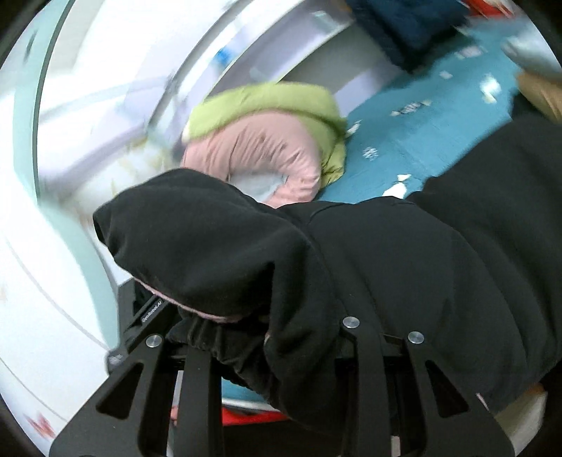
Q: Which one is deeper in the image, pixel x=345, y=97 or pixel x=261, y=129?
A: pixel x=345, y=97
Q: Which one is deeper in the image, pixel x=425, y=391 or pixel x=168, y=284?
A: pixel x=168, y=284
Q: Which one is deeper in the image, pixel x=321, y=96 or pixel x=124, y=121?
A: pixel x=124, y=121
